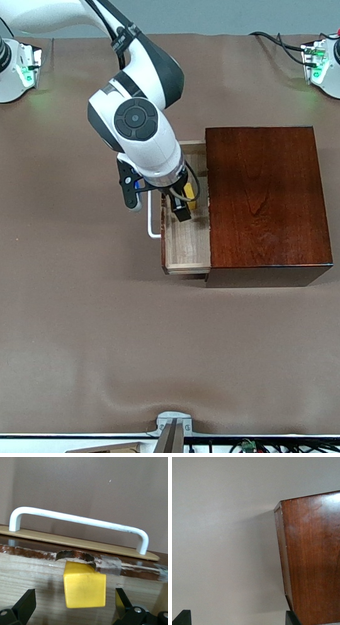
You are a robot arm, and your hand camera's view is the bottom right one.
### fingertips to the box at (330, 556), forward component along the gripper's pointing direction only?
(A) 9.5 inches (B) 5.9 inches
A

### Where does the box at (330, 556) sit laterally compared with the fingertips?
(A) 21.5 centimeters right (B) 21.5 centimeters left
A

